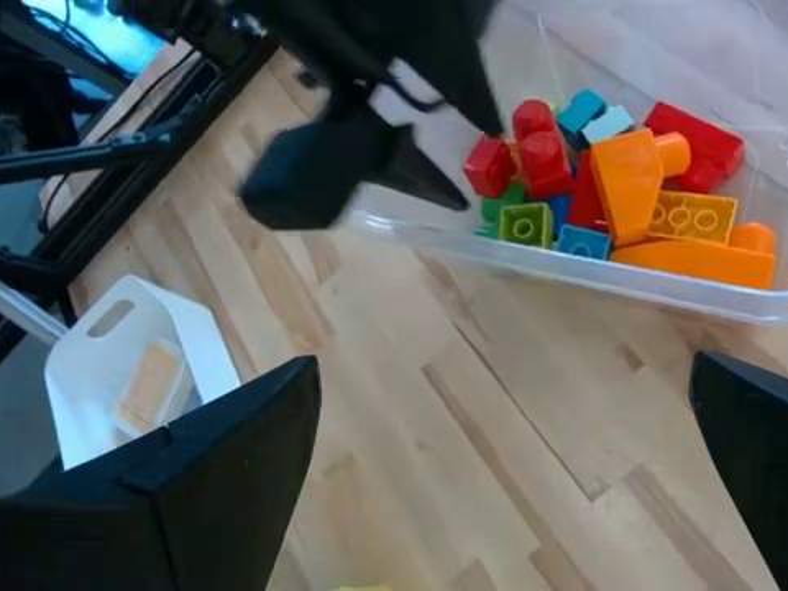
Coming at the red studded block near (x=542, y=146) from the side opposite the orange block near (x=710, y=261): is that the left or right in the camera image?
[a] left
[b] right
a
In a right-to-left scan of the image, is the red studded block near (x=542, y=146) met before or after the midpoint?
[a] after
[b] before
b
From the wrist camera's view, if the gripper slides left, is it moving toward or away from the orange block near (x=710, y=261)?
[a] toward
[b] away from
b
